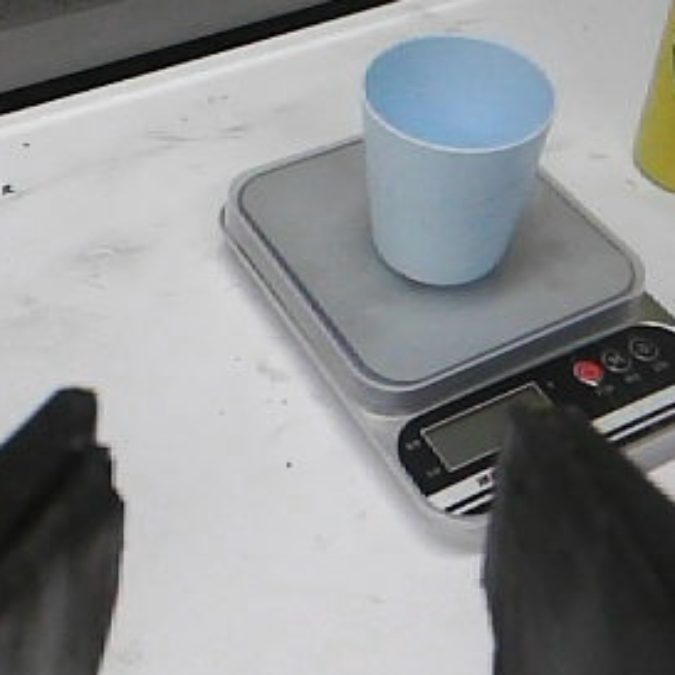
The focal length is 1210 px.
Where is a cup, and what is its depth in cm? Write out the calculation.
Pixel: (456, 107)
Endpoints: (458, 38), (458, 283)
Size in the image = 283 - 38 = 245 px
Physical size ~ 10.0 cm
Distance from the camera = focal length * physical size / size in the image = 1210 * 10.0 / 245 = 49.4 cm
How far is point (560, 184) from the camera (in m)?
0.61
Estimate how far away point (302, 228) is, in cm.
52.8
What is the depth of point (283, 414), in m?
0.50
